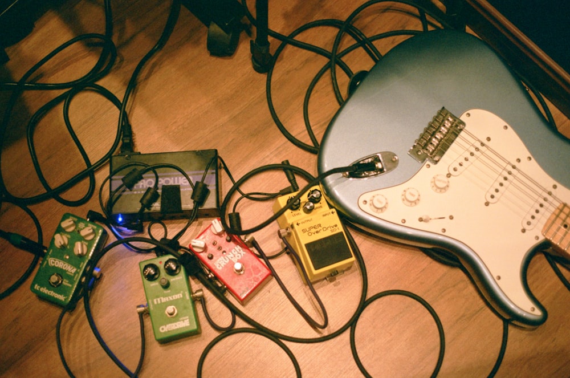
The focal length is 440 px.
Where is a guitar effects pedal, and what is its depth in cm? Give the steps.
Pixel: (315, 234)
Opposite edges: (291, 193), (337, 273)
Size in pixels = sqrt((337 - 291)**2 + (273 - 193)**2) = 92 px
Physical size ~ 12.1 cm
Depth = focal length * physical size / size in pixels = 440 * 12.1 / 92 = 57.9 cm
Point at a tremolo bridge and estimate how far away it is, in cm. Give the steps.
Pixel: (436, 137)
Opposite edges: (417, 160), (455, 116)
Size in pixels = sqrt((455 - 417)**2 + (160 - 116)**2) = 58 px
Physical size ~ 8.1 cm
Depth = focal length * physical size / size in pixels = 440 * 8.1 / 58 = 61.4 cm
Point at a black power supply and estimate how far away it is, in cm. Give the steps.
Pixel: (165, 187)
Opposite edges: (110, 194), (218, 177)
Size in pixels = sqrt((218 - 110)**2 + (194 - 177)**2) = 109 px
Physical size ~ 15.4 cm
Depth = focal length * physical size / size in pixels = 440 * 15.4 / 109 = 62.2 cm
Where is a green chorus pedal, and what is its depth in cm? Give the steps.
Pixel: (68, 259)
Opposite edges: (46, 300), (87, 221)
Size in pixels = sqrt((87 - 46)**2 + (300 - 221)**2) = 89 px
Physical size ~ 12.0 cm
Depth = focal length * physical size / size in pixels = 440 * 12.0 / 89 = 59.3 cm
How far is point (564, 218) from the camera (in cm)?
60.0
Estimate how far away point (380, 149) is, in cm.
60.3
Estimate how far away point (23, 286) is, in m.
0.611
